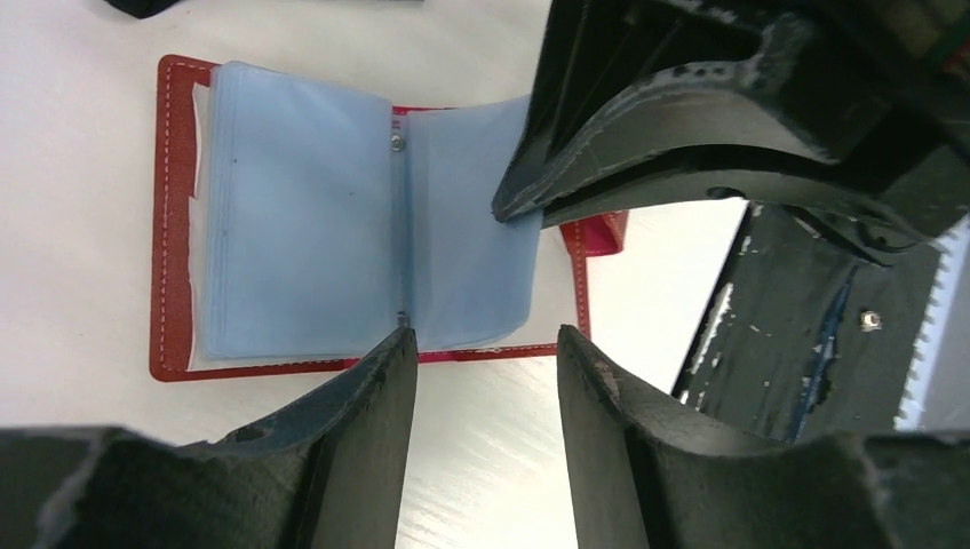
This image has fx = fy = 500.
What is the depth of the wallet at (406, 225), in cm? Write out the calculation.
Physical size: about 17.5 cm
Opposite edges: (155, 217), (623, 232)
Apparent size = sqrt((623 - 155)^2 + (232 - 217)^2) = 468 px
Depth = focal length * physical size / apparent size = 500 * 17.5 / 468 = 18.7 cm
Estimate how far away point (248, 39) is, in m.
0.193
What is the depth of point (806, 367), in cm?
23.7
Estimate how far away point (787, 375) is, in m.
0.234
